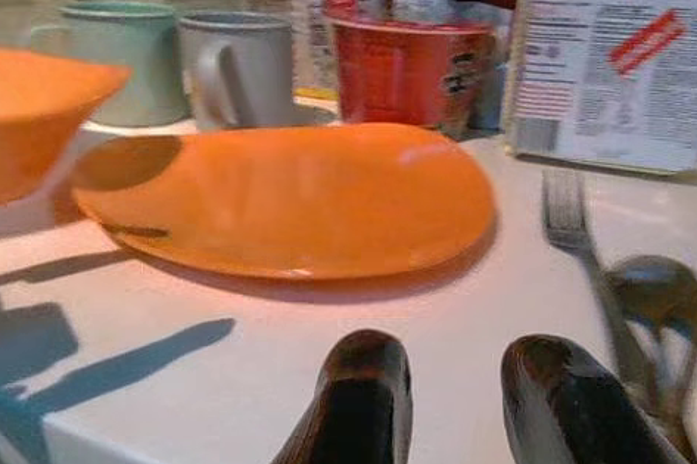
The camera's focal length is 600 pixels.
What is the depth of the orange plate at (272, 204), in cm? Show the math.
Real span ≈ 21.0 cm
Endpoints: (87, 214), (492, 194)
Span in pixels = √((492 − 87)² + (214 − 194)²) = 405 px
Distance from the camera = focal length × real span ÷ span in pixels = 600 × 21.0 ÷ 405 = 31.1 cm
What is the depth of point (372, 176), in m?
0.388
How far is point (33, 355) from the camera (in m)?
0.215
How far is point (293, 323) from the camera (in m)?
0.240
